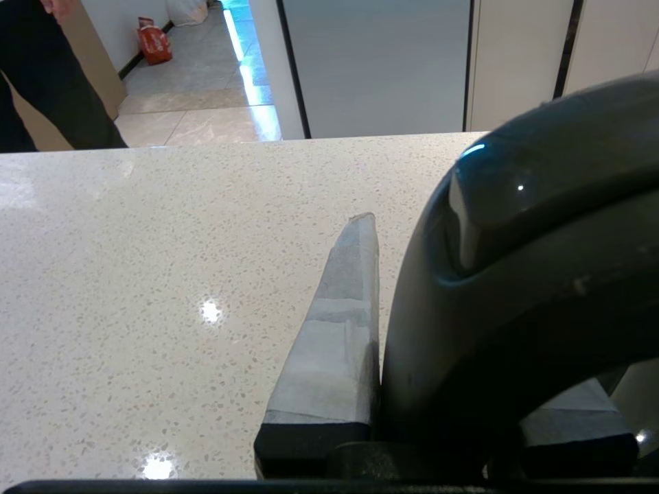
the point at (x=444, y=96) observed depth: 180 centimetres
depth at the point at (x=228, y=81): 311 centimetres
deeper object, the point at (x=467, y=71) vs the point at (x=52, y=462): The point at (x=467, y=71)
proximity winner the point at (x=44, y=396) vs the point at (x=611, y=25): The point at (x=44, y=396)
